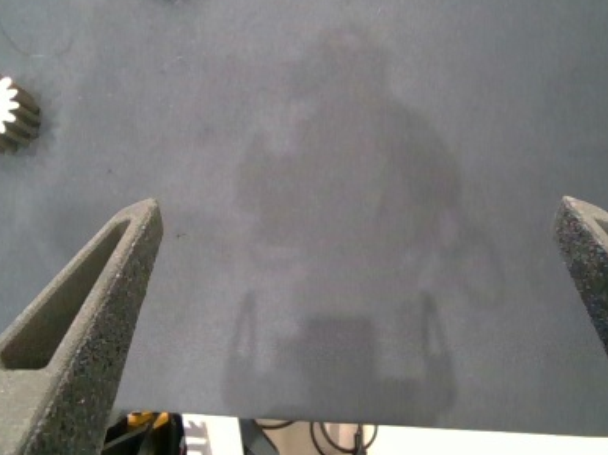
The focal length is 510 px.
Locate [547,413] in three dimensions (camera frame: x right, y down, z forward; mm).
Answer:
(141, 108, 289)

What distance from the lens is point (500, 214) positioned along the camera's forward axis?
30.5 cm

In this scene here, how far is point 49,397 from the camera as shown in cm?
7.2

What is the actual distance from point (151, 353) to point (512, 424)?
0.700ft

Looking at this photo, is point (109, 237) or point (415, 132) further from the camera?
point (415, 132)

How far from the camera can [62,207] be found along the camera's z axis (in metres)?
0.311

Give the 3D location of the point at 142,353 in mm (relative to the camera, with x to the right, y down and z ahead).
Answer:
(-95, 74, 298)

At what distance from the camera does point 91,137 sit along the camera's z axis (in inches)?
12.46

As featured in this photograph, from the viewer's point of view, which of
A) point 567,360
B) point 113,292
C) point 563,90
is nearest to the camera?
point 113,292

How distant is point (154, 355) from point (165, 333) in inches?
0.56

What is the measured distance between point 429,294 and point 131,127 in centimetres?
20.8

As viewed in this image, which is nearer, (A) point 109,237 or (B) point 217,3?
(A) point 109,237

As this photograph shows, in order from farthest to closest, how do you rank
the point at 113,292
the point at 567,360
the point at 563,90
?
the point at 563,90 > the point at 567,360 > the point at 113,292

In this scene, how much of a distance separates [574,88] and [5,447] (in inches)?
13.51

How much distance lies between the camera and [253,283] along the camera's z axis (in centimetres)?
30.2

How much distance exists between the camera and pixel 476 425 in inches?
11.37

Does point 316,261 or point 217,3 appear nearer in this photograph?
point 316,261

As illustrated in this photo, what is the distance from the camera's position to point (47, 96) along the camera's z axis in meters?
0.321

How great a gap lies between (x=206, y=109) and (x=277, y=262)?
0.105m

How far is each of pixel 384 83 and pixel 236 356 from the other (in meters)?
0.188

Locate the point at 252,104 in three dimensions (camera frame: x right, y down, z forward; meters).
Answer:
(-0.032, -0.076, 0.317)

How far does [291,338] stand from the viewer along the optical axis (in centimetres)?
29.8

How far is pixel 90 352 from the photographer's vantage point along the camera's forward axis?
86mm
